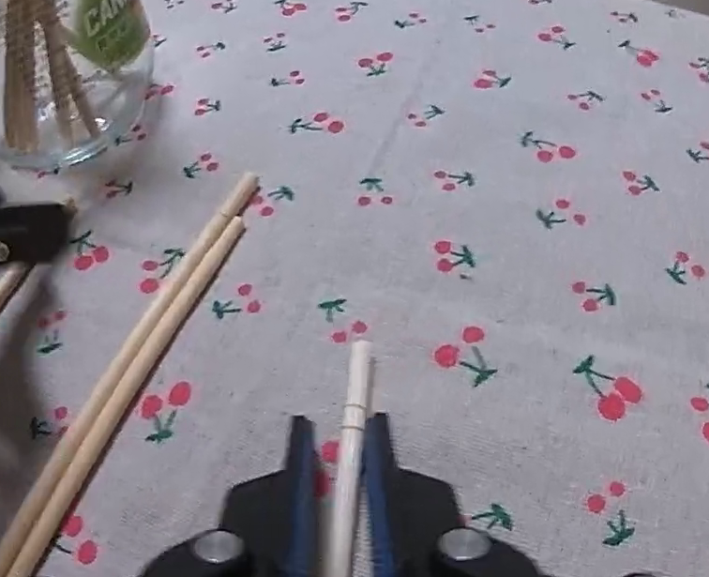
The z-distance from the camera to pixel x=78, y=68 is 16 centimetres.
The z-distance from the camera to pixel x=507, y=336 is 14 centimetres.
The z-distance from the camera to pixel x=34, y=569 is 11 centimetres.
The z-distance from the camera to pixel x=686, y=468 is 11 centimetres.
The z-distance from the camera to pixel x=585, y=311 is 14 centimetres.
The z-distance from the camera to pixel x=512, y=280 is 15 centimetres.
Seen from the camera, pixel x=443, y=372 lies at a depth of 13 centimetres.
